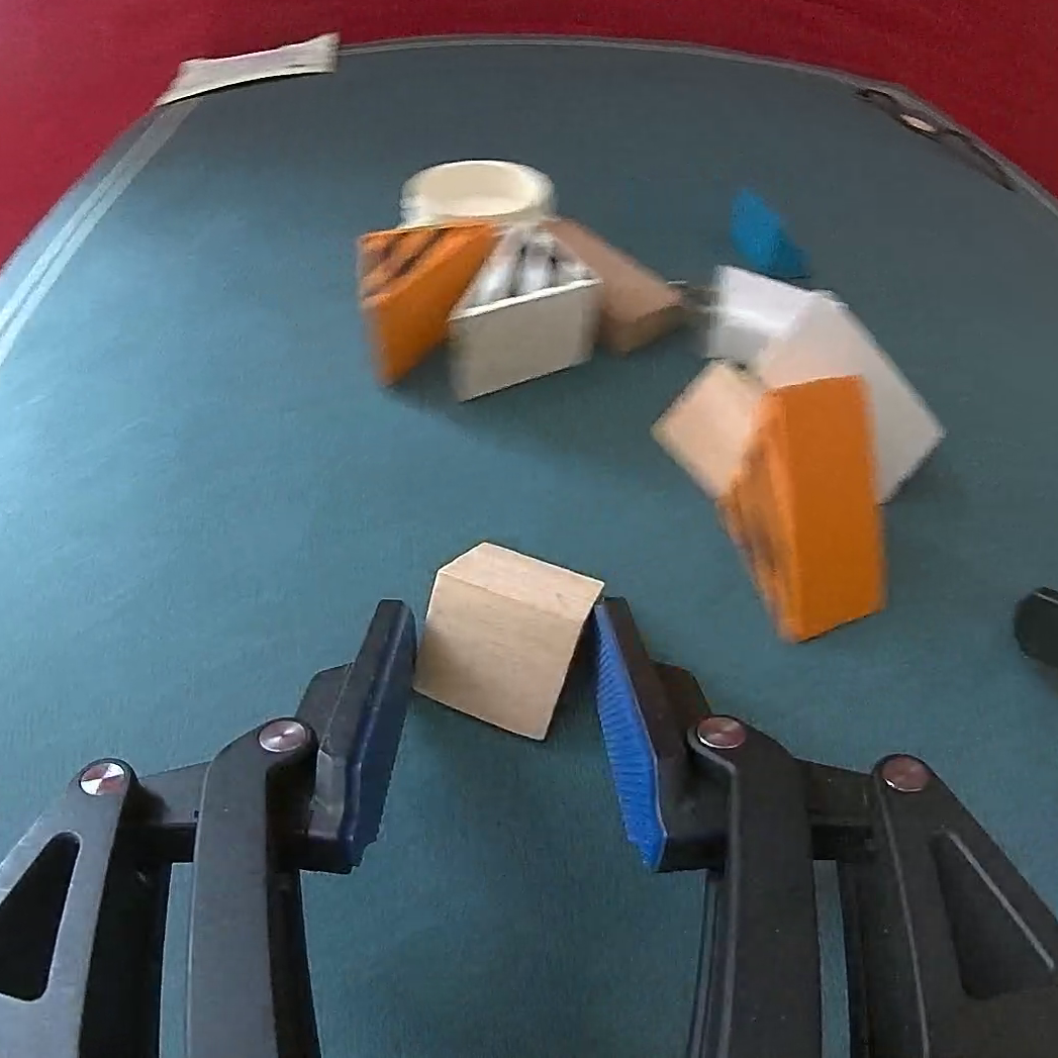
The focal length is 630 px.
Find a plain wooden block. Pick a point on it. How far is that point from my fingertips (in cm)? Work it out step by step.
Where the fingertips would meet: at (507, 620), depth ≈ 13.1 cm
Plain wooden block: at (506, 617), depth ≈ 11.3 cm
Ahead = object depth - fingertip depth = 11.3 - 13.1 = -1.8 cm
Right of the fingertips ≈ 0.0 cm
Down from the fingertips ≈ -0.5 cm
Distance = √(ahead² + right² + down²) = √((-1.8)² + 0.0² + (-0.5)²) = 1.9 cm
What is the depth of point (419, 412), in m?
0.175
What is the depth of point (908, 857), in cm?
4.9
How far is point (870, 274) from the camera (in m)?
0.237
